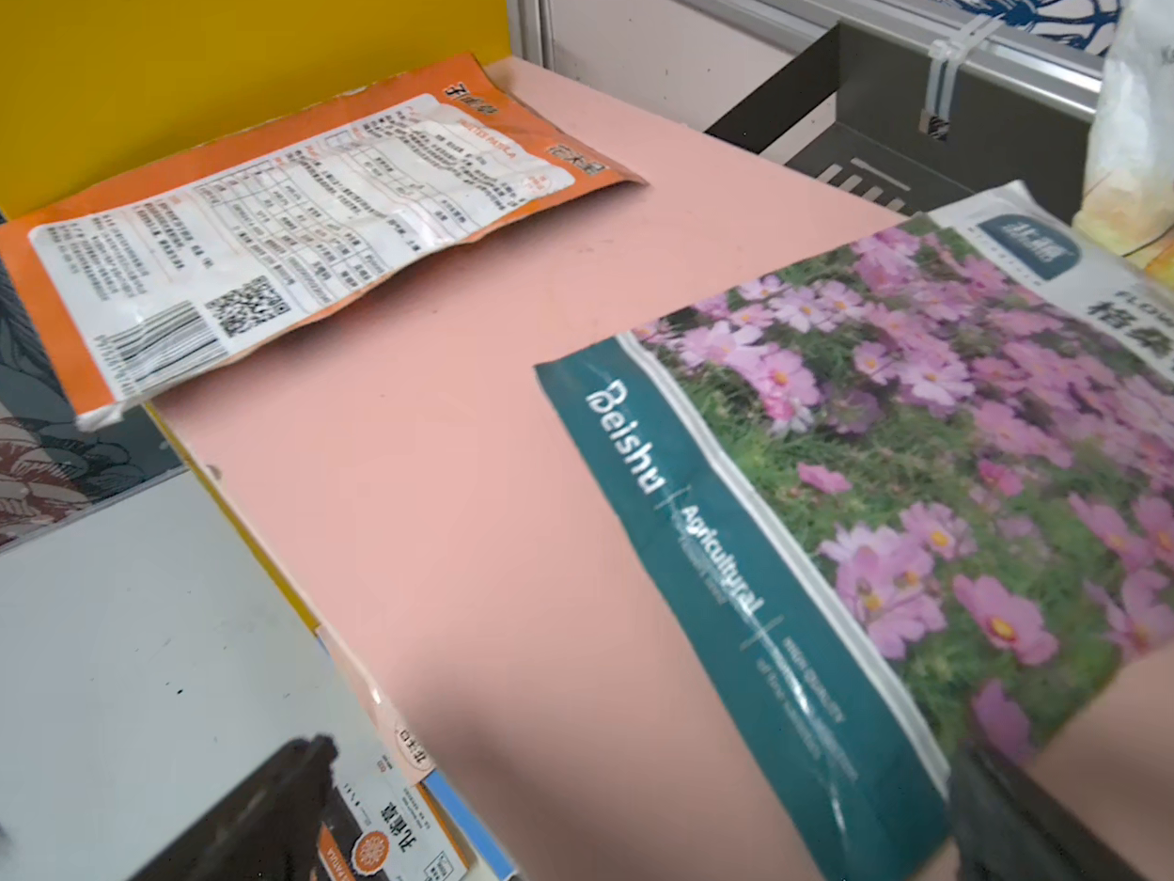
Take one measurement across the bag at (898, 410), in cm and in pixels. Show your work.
Real size ≈ 11.1 cm
Opposite edges: (777, 271), (1119, 664)
Size in pixels = √((1119 - 777)² + (664 - 271)²) = 521 px
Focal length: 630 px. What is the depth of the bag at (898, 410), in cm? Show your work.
Distance = focal length × real size / size in pixels = 630 × 11.1 / 521 = 13.4 cm
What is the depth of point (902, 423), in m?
0.14
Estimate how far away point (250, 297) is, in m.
0.17
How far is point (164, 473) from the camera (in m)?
0.70
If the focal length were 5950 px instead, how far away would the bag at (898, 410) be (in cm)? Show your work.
Distance = focal length × real size / size in pixels = 5950 × 11.1 / 521 = 126.8 cm
